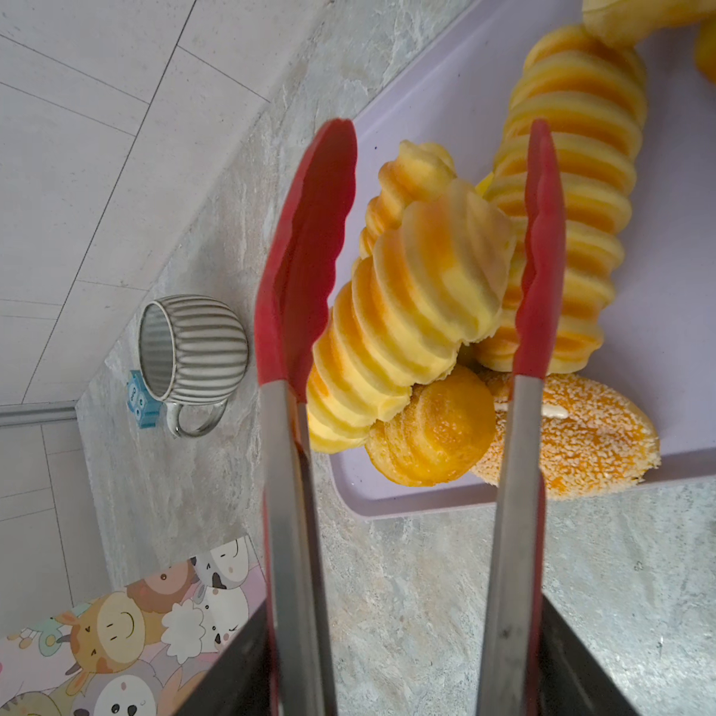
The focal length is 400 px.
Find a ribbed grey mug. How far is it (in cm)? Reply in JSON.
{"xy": [192, 356], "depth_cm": 35.6}
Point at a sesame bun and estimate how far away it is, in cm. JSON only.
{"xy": [582, 435], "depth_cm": 18.1}
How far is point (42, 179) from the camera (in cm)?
39.2
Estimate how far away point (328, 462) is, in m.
0.35
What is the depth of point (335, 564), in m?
0.36
